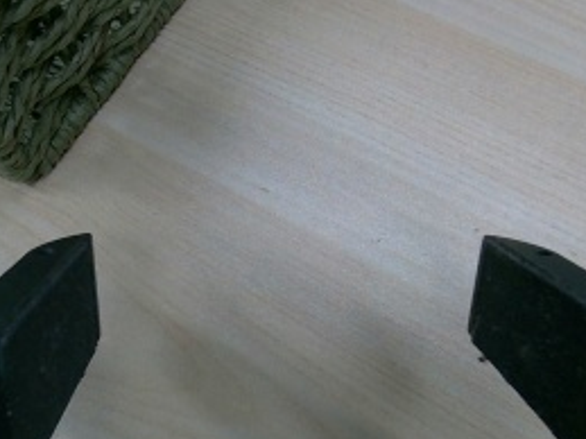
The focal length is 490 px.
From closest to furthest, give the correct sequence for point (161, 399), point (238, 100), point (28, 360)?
1. point (28, 360)
2. point (161, 399)
3. point (238, 100)

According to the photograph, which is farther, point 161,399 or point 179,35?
point 179,35

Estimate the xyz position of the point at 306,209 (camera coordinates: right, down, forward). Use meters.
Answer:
(0.003, -0.003, 0.140)

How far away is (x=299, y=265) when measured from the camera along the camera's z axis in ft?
0.44

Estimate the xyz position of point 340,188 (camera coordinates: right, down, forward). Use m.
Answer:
(0.013, -0.009, 0.142)

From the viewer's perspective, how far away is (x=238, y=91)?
0.15m

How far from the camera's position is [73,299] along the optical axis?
0.08 meters

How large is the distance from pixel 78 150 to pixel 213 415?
8.4 centimetres

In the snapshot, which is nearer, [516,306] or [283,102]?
[516,306]

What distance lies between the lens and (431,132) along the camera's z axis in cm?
15.1

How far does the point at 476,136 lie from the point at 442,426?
82 millimetres

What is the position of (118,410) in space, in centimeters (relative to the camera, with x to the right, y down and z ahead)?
(-4.4, 4.8, 11.8)

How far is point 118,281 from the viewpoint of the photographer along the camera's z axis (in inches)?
5.05

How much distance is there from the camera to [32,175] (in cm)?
12.7

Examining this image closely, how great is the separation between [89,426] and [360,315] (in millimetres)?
74

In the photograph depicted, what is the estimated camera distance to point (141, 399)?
119mm

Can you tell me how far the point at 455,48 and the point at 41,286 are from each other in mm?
142

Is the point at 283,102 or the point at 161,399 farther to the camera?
the point at 283,102

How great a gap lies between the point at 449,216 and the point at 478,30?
65 millimetres

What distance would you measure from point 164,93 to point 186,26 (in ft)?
0.08

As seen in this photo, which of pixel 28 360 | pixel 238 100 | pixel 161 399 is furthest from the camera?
pixel 238 100

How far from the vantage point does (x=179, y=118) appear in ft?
0.48

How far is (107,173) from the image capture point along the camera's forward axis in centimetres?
13.8
